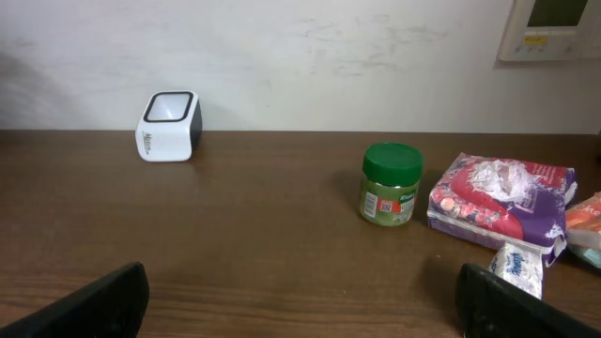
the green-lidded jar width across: 2.4 inches
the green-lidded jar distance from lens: 13.2 inches
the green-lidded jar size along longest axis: 3.8 inches
